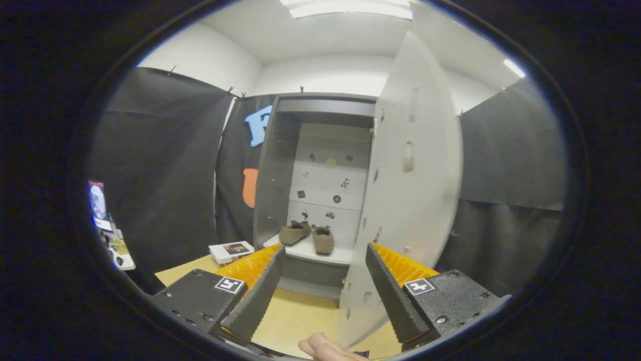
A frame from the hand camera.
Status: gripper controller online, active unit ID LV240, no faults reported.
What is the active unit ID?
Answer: LV240
Which of the grey shoe cabinet at pixel (280, 165) and point (301, 185) is at the front, depth-wise?
Answer: grey shoe cabinet at pixel (280, 165)
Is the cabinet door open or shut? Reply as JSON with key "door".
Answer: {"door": "open"}
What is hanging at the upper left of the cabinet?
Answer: A blue letter F
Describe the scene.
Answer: A two-jawed gripper with orange inner pads faces a tall grey cabinet holding a pair of brown shoes. Black curtains hang around the area, with white walls and ceiling lights above. Part of a person's hand shows at the bottom edge.
